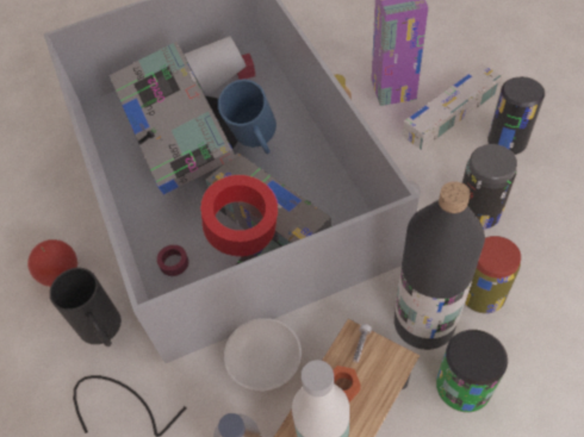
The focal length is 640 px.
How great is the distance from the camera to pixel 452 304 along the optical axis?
2.653 feet

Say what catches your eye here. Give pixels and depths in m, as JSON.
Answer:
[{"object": "bottle", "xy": [438, 268], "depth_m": 0.735}, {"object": "cup", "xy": [215, 63], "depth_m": 1.156}]

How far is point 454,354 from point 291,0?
89.0cm

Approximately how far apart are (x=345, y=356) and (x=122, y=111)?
0.678 metres

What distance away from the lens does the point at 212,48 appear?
1.162m

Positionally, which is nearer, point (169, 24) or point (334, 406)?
point (334, 406)

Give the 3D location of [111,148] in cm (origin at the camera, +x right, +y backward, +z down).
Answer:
(-33.4, -118.1, -13.0)

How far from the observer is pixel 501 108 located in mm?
1042

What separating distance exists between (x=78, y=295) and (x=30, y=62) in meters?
0.636

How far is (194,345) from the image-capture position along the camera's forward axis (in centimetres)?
92.5

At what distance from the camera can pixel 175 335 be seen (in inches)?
34.60

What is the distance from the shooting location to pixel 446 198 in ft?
2.249

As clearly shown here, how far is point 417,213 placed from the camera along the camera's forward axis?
0.755 m

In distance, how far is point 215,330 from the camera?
0.914m

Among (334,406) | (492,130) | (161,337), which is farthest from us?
(492,130)

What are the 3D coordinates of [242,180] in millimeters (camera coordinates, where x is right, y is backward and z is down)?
(-73, -943, -56)

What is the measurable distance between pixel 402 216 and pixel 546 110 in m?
0.447

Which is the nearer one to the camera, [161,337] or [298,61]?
[161,337]
